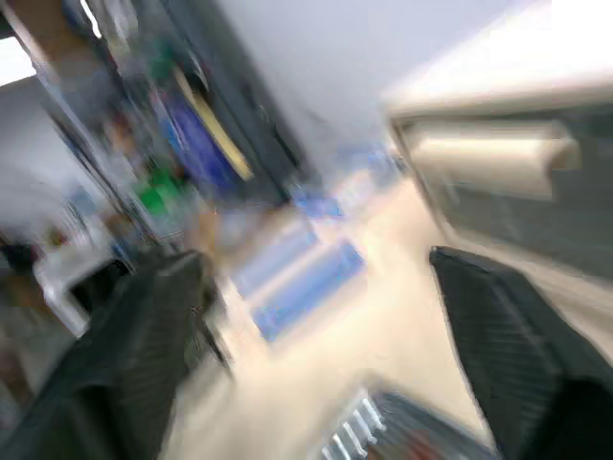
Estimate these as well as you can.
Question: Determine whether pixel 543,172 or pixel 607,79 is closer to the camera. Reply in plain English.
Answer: Of pixel 543,172 and pixel 607,79, the one in front from the camera's view is pixel 607,79.

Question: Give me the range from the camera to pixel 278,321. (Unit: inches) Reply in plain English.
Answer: Pixel 278,321 lies at roughly 20.2 inches from the camera.

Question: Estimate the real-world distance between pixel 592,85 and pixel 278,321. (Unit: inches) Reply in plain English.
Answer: The actual distance between pixel 592,85 and pixel 278,321 is close to 16.8 inches.

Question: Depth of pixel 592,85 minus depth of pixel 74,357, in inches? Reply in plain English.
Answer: Subtracting the depth of pixel 74,357 from that of pixel 592,85 gives 4.2 inches.

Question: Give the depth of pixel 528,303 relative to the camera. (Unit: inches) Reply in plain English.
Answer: From where the picture was taken, pixel 528,303 is about 2.6 inches away.

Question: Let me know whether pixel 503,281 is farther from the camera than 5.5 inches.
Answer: no

